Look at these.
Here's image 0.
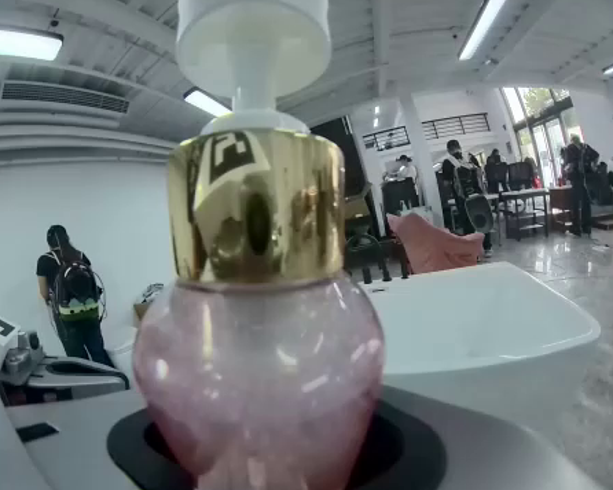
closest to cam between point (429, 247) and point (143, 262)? point (429, 247)
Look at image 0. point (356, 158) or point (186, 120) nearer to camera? point (186, 120)
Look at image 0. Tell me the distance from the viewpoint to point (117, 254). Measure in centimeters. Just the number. 190
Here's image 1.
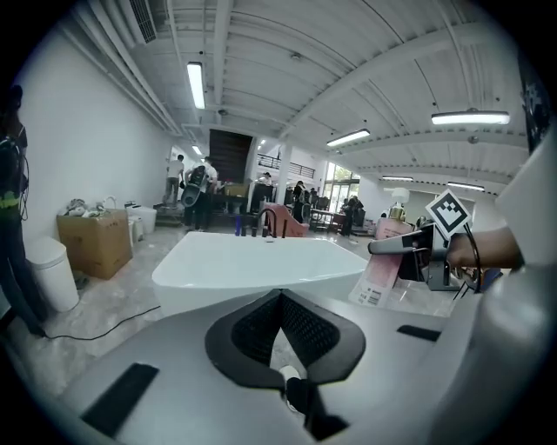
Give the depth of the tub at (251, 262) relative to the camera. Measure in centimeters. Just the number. 119
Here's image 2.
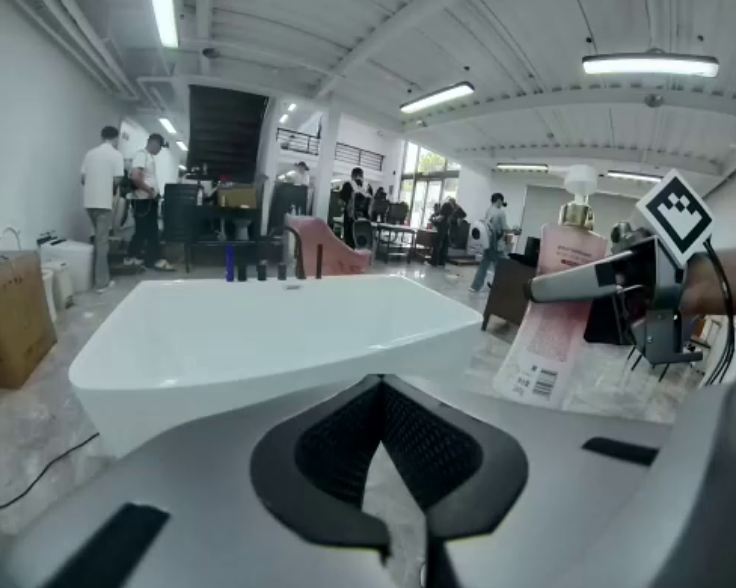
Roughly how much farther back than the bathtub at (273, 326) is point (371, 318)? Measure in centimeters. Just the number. 31
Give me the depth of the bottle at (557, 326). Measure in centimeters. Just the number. 19
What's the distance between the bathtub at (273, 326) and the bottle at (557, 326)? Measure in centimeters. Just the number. 118
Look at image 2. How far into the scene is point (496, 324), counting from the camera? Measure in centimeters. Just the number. 233
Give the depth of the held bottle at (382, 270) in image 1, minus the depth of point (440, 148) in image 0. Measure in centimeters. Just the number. -648
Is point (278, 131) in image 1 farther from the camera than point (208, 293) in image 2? yep
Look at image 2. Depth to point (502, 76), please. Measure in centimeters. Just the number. 169
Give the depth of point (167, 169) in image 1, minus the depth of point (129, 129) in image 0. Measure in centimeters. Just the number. 132
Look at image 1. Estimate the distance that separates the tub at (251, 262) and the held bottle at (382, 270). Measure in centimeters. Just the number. 112
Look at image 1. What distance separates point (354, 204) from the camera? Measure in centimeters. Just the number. 424
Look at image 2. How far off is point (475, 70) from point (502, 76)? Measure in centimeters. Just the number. 34
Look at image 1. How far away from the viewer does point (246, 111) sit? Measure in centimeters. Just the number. 225
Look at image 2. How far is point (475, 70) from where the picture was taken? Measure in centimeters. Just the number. 173
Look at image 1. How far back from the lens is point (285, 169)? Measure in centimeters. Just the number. 378
